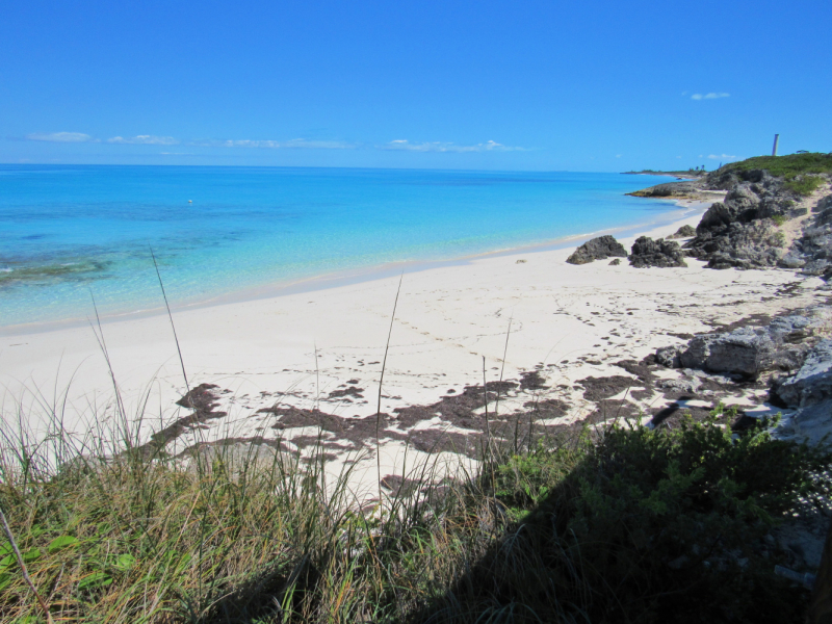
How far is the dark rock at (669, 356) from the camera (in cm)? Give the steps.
Edge pixels: (654, 356), (680, 356)
Physical size ≈ 29.5 cm
Apparent size = 680 − 654 = 26 px
Focal length ≈ 490 px
Depth = focal length × physical size / apparent size = 490 × 29.5 / 26 = 556.0 cm
